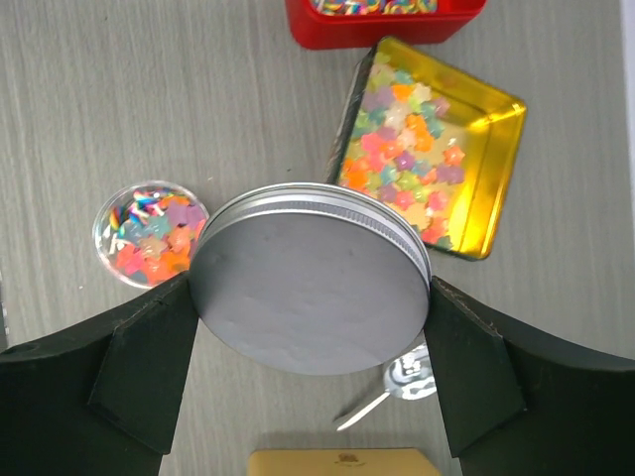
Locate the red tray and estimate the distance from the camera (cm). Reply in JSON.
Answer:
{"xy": [387, 32], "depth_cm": 36.8}

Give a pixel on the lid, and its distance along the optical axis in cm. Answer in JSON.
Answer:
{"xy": [309, 283], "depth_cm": 12.4}

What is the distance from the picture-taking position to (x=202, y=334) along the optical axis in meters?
0.356

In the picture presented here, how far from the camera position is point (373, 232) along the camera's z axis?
11.1 centimetres

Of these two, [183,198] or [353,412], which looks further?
[353,412]

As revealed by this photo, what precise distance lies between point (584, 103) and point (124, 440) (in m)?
0.577

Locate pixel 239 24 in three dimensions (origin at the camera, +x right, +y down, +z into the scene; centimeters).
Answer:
(-7.4, -19.9, 36.0)

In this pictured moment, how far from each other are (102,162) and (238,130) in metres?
0.120

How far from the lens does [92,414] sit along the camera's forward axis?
0.257ft

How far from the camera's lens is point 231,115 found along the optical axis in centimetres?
35.9

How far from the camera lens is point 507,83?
1.454 feet

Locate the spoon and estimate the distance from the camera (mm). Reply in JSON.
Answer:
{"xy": [402, 377], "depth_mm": 376}

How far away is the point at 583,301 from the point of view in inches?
18.86

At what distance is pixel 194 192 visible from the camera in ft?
1.157

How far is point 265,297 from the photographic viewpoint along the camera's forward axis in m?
0.129

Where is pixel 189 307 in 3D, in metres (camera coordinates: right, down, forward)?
(-0.044, 0.024, 0.131)

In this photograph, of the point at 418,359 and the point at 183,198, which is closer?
the point at 183,198

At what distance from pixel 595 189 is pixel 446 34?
27.6 cm

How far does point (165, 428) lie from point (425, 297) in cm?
8.7

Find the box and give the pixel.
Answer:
(337,463)

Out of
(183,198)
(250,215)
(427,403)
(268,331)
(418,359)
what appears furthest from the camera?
(427,403)
